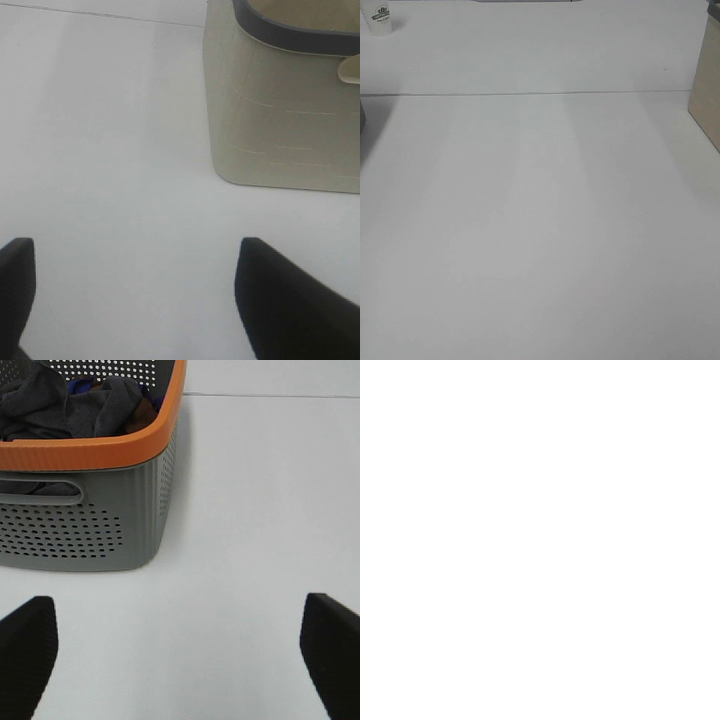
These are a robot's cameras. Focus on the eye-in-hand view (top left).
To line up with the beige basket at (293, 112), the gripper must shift right.
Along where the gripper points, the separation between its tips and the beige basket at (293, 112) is 22.6 cm.
